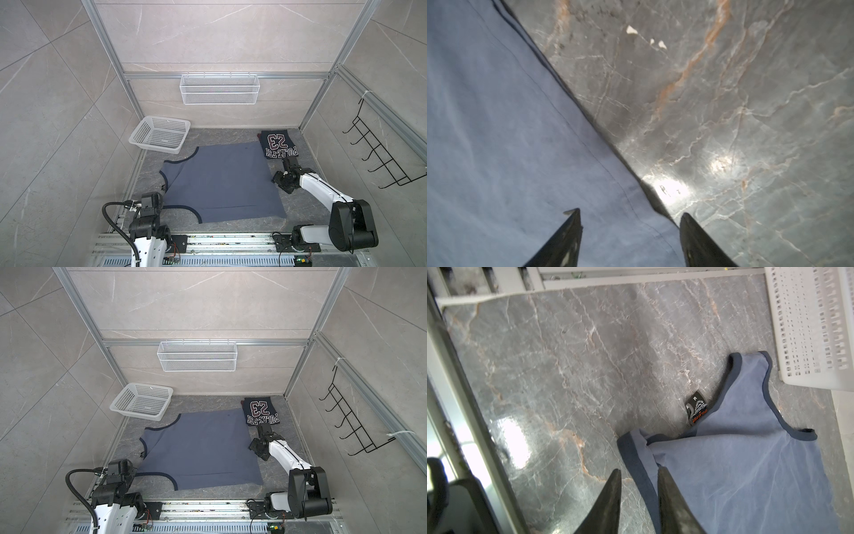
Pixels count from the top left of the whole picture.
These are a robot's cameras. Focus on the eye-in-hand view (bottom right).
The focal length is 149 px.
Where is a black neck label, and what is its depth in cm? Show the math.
Location: (697, 408)
Endpoints: (687, 401), (702, 416)
Span in the image = √((702 − 687)² + (416 − 401)²) = 21 px
Physical span ≈ 3.1 cm
Depth = focal length × physical span / span in the image = 149 × 3.1 / 21 = 22.0 cm
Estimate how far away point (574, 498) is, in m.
0.150
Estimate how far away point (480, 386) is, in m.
0.127
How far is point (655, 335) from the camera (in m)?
0.196
